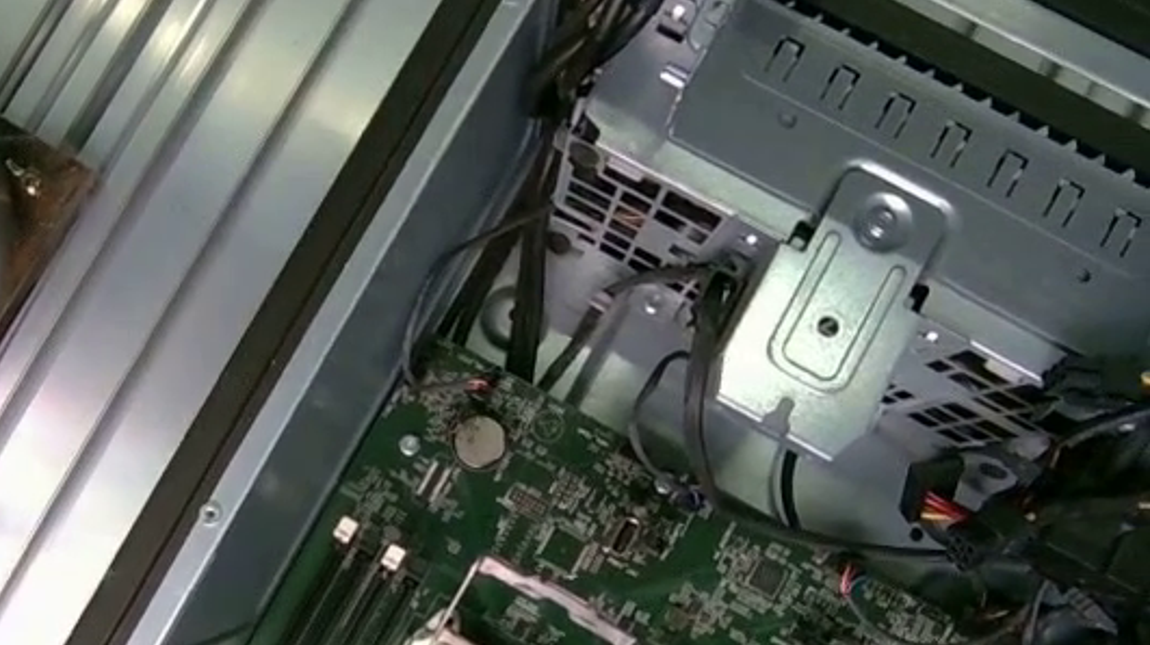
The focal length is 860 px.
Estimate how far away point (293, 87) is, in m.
0.377
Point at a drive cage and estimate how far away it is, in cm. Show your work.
Pixel: (852, 291)
Endpoints: (759, 424), (938, 76)
Size in the image = √((938 - 759)² + (424 - 76)²) = 391 px
Physical size ≈ 12.3 cm
Distance from the camera = focal length · physical size / size in the image = 860 · 12.3 / 391 = 27.1 cm
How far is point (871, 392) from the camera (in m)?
0.254
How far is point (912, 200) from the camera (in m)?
0.258
